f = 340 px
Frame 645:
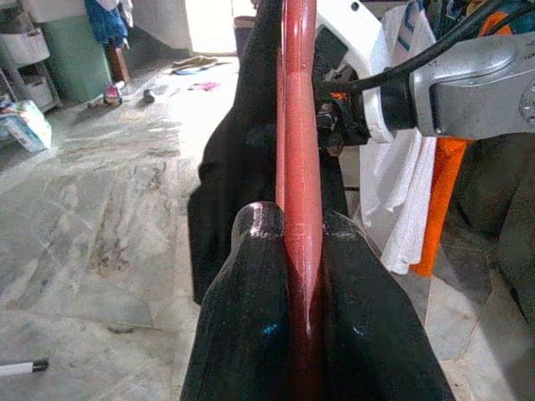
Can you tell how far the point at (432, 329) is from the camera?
94.7cm.
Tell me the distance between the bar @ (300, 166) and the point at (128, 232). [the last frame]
129.5cm.
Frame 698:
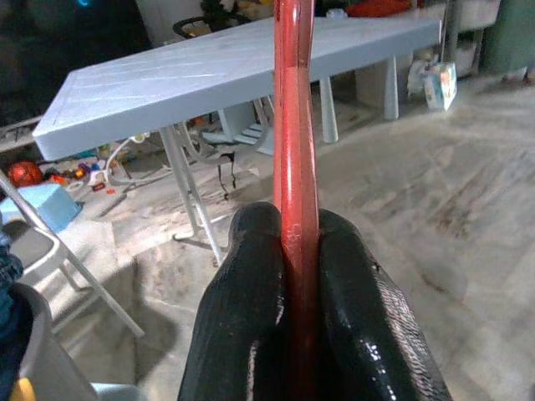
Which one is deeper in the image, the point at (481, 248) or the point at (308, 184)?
The point at (481, 248).
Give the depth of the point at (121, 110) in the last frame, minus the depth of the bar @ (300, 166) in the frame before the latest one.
41.9cm.
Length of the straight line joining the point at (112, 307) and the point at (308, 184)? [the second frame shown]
108.5cm.
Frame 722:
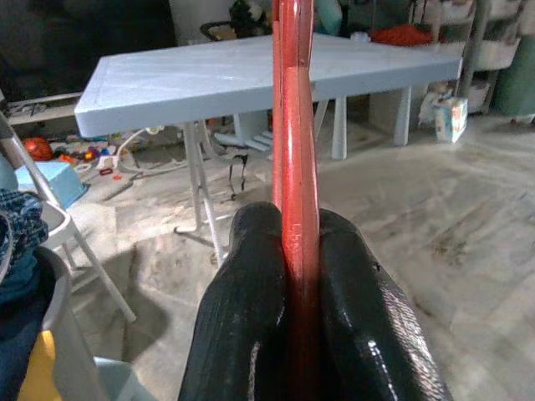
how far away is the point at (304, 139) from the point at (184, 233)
138.7cm.
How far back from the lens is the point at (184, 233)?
141.8cm.
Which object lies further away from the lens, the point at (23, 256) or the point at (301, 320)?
The point at (23, 256).
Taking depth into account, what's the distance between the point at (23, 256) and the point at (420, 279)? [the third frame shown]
106.8cm.
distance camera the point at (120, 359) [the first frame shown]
88.3cm.
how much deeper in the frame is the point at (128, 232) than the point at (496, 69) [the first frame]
104.9cm.
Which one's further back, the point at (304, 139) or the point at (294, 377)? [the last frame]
The point at (304, 139).
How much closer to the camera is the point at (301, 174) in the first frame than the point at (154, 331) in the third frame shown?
93.8cm.
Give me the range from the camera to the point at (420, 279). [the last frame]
110.6cm.
